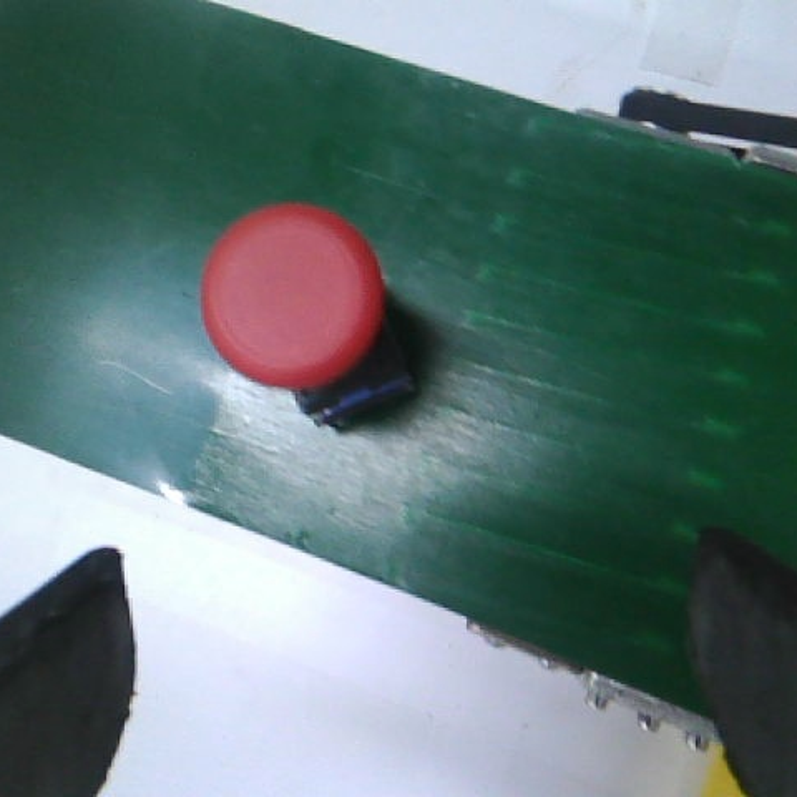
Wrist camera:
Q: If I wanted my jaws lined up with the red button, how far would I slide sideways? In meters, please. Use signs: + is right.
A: -0.024
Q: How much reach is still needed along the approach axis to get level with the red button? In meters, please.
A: 0.056
